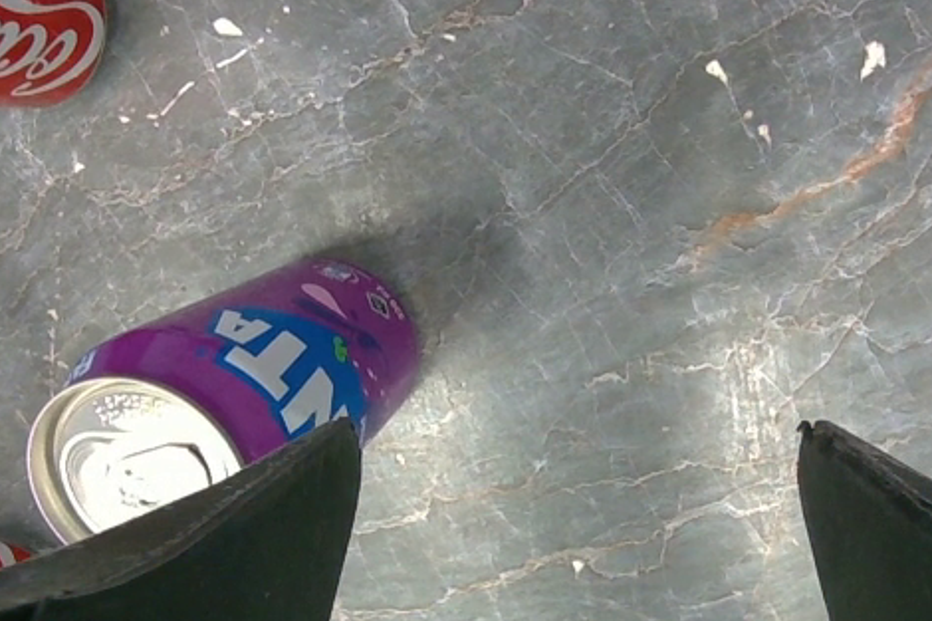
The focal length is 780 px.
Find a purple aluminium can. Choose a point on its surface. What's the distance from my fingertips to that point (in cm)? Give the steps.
Where the fingertips would meet: pixel (575, 447), depth ≈ 14.9 cm
Purple aluminium can: pixel (231, 379), depth ≈ 17.7 cm
Ahead = object depth - fingertip depth = 17.7 - 14.9 = 2.8 cm
Right of the fingertips ≈ -7.9 cm
Down from the fingertips ≈ -1.2 cm
Distance = √(ahead² + right² + down²) = √(2.8² + (-7.9)² + (-1.2)²) = 8.5 cm
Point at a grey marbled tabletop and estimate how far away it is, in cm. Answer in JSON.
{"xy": [744, 179], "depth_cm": 25.1}
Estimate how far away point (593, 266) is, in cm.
26.5
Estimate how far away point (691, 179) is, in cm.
25.3
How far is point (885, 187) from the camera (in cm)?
24.8
